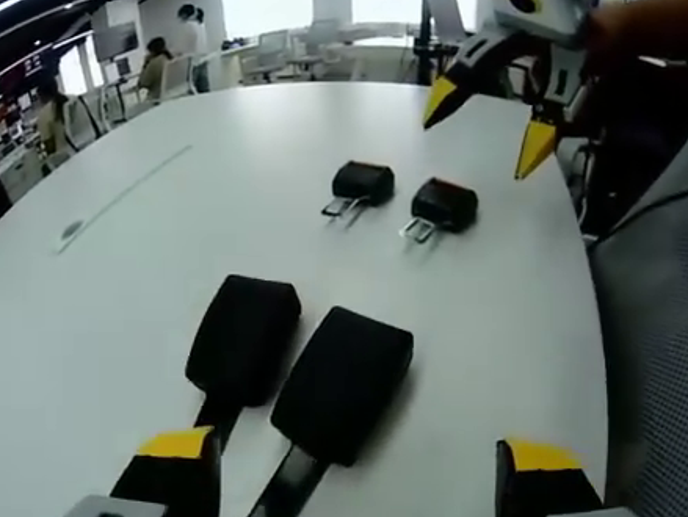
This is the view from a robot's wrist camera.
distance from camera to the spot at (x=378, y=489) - 13 centimetres
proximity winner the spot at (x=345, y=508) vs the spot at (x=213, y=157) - the spot at (x=345, y=508)
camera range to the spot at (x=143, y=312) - 23 centimetres
